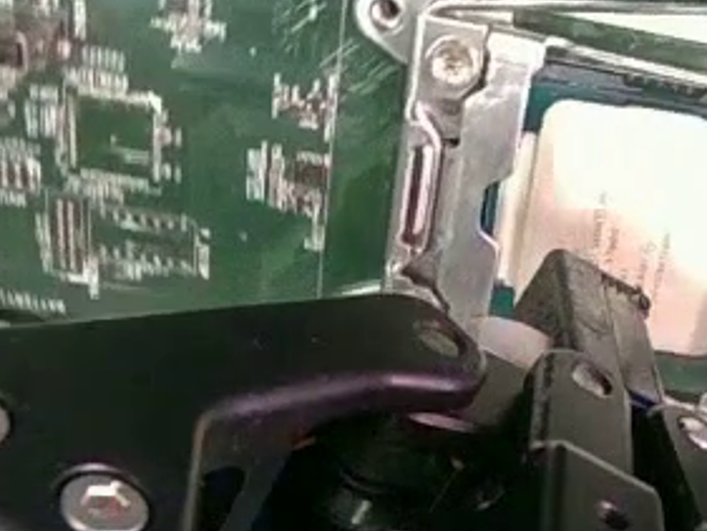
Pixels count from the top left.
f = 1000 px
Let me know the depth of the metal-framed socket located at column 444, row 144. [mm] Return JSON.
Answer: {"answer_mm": 173}
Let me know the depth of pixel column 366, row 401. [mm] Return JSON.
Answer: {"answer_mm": 106}
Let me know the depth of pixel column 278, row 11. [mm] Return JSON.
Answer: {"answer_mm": 175}
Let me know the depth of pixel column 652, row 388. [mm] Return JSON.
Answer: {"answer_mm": 137}
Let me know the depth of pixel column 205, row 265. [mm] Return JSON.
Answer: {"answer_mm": 197}
